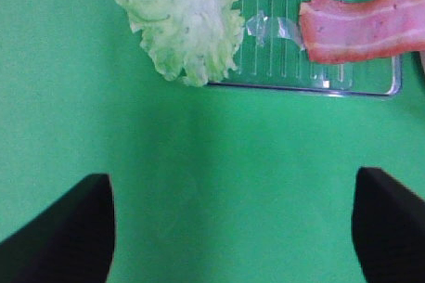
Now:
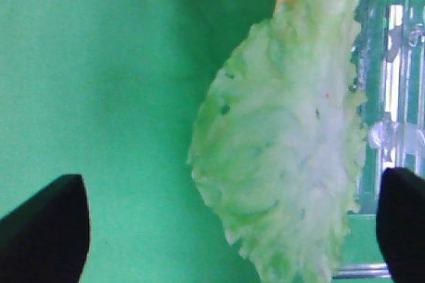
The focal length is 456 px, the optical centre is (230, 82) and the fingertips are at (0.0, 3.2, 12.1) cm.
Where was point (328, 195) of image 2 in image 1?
[207, 26]
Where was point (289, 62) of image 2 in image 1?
out of view
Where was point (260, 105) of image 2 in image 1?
out of view
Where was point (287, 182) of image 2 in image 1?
[175, 3]
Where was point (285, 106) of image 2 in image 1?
out of view
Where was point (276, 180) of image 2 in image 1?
[168, 0]
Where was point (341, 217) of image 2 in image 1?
[217, 51]
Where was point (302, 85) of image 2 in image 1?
out of view
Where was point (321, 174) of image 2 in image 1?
[201, 8]
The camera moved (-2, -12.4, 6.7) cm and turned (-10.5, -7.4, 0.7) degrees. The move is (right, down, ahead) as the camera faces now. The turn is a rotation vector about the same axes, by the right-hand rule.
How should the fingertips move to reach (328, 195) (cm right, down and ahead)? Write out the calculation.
In image 1: (207, 26)
Lens distortion: small
Corrected for the turn = (207, 26) rotated by (10.5, 7.4, -0.7) degrees = (265, -62)
Disparity in y = -62 - 195 = -257 px
Pixels from centre = -62 - 82 = -144 px
Depth = (focal length × move down - pixels from centre × move ahead) / disparity = (456 × (-12.4) - (-144) × 6.7) / (-257) = (-5654.4 - (-964.8)) / (-257) = -4689.6 / (-257) = 18.2 cm
Right of the camera = (x - centre x) × depth / focal length = (328 - 230) × 18.2 / 456 = 3.9 cm
Down from the camera = (y - centre y) × depth / focal length = (195 - 82) × 18.2 / 456 = 4.5 cm
Offset = (right, down, depth) - fingertips = (3.9, 4.5, 18.2) - (0.0, 3.2, 12.1) = (3.9, 1.3, 6.1) cm
If I closed now, would that point be between the fingertips? no
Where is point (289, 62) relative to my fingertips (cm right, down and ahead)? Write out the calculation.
In image 1: out of view, so can't triangulate
Depth by eye ≈ 16.0 cm
Right of the camera = (x - centre x) × depth / focal length = (289 - 230) × 16.0 / 456 = 2.1 cm
Down from the camera = (y - centre y) × depth / focal length = (62 - 82) × 16.0 / 456 = -0.7 cm
Offset = (right, down, depth) - fingertips = (2.1, -0.7, 16.0) - (0.0, 3.2, 12.1) = (2.1, -3.9, 3.9) cm
If I closed now, would that point be between the fingertips? no
